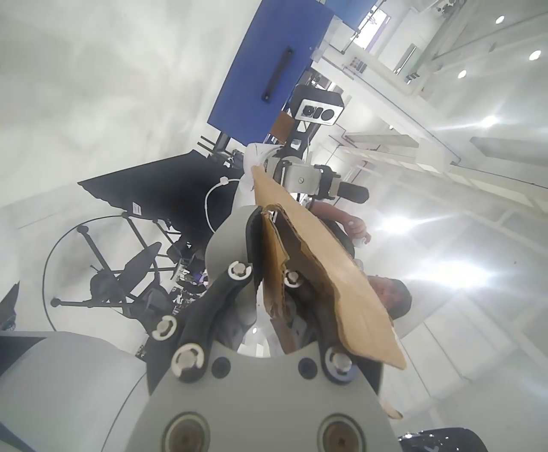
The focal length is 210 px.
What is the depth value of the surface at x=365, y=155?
7.26 m
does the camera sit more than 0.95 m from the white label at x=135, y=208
no
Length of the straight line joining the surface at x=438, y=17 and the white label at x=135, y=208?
7.66 m
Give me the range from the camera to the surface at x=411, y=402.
4.16 m
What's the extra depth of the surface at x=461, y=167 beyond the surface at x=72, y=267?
3.96 m
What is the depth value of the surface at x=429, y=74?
4.73 m
